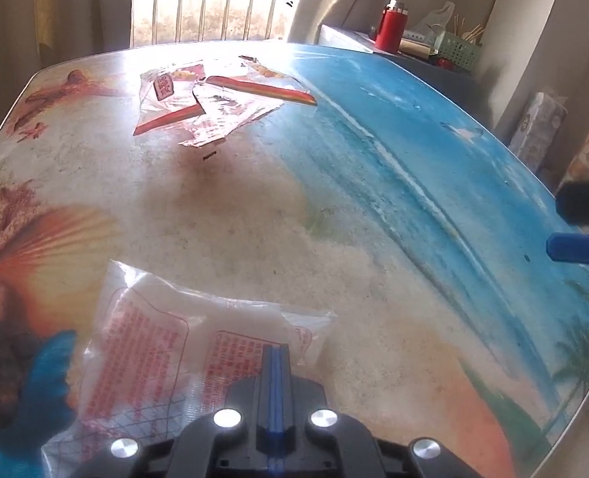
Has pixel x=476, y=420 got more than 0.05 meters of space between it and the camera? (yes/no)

yes

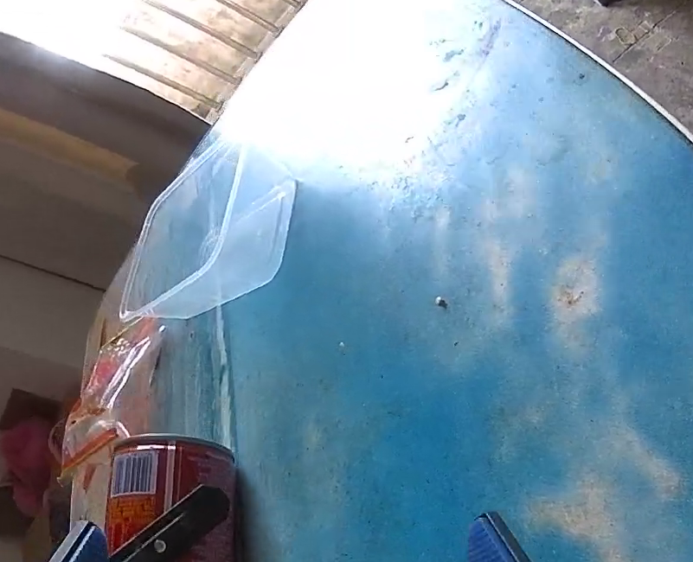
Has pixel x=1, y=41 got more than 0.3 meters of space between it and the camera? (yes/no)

yes

